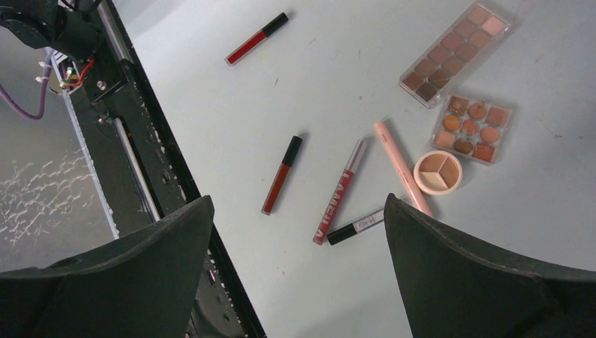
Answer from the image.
Operator: To widen the gap between the round compact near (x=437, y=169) and the red gloss tube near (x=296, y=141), which way in the picture should the round compact be slid, right or left?
Robot: right
Operator: To push the round compact off the farther of the photo's left and right edges, which side of it do I poke, left or right?
Robot: right
